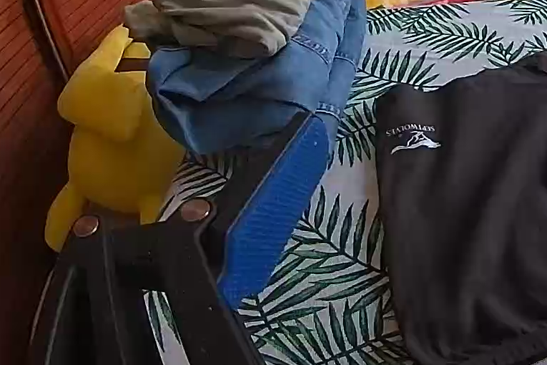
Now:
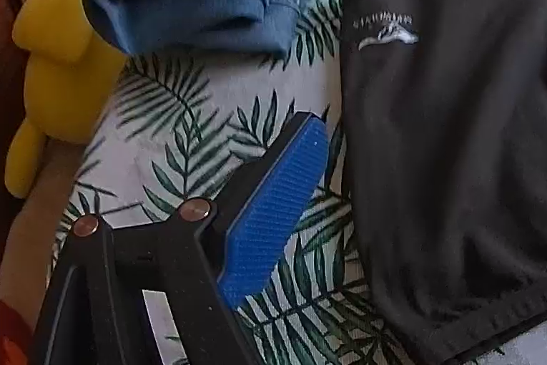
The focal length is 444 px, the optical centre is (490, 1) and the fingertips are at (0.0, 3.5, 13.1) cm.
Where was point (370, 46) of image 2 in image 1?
[401, 152]
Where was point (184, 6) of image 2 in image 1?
[243, 115]
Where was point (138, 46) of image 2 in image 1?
[203, 147]
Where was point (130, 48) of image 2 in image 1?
[197, 148]
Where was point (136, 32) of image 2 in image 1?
[200, 134]
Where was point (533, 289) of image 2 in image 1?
[526, 339]
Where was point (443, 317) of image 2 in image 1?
[457, 358]
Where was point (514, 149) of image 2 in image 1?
[516, 234]
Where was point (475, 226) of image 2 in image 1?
[484, 293]
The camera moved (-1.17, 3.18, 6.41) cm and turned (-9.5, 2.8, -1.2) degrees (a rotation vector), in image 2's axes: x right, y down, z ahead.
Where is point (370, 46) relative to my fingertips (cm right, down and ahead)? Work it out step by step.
Same point in image 1: (401, 152)
Lens distortion: too large to triangulate
Depth ≈ 27.6 cm
Right of the camera ≈ -7.7 cm
Down from the camera ≈ 2.9 cm
From the fingertips = (right, down, depth) - fingertips = (-7.7, 2.9, 27.6) - (0.0, 3.5, 13.1) = (-7.7, -0.6, 14.5) cm
Would the fingertips close on that exact spot? no
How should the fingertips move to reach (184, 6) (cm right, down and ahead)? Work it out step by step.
Same point in image 1: (243, 115)
Lens distortion: too large to triangulate
Depth ≈ 23.6 cm
Right of the camera ≈ -19.7 cm
Down from the camera ≈ 0.3 cm
From the fingertips = (right, down, depth) - fingertips = (-19.7, 0.3, 23.6) - (0.0, 3.5, 13.1) = (-19.7, -3.2, 10.5) cm
Would the fingertips close on that exact spot? no
